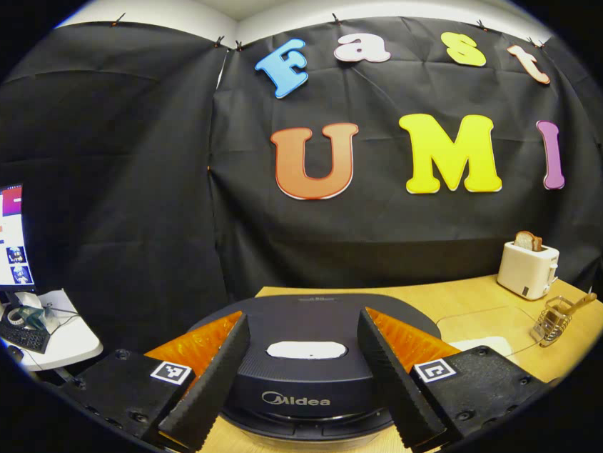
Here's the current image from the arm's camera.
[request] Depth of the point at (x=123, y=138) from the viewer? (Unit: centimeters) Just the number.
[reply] 52.6
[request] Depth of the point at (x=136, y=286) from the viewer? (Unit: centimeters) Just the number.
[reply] 61.3
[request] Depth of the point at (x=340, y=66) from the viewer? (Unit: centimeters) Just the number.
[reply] 63.6
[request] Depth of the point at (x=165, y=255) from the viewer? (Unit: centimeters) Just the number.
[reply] 70.5
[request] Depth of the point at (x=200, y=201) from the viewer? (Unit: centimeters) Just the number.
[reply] 80.3
